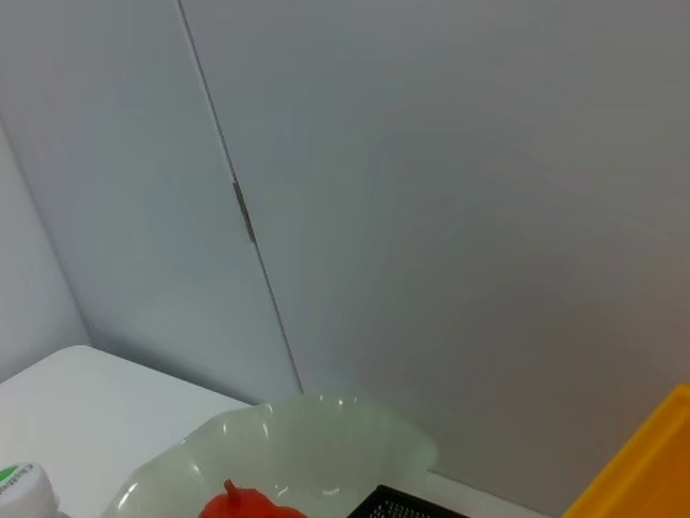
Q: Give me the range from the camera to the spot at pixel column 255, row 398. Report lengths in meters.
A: 0.763 m
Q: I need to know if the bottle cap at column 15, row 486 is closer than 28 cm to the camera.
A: no
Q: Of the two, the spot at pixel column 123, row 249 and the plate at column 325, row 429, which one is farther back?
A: the spot at pixel column 123, row 249
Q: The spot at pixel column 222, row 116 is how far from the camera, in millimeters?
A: 604 mm
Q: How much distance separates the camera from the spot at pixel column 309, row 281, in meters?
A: 0.620 m
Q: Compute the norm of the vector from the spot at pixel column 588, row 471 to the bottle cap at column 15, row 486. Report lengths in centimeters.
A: 30.7 cm
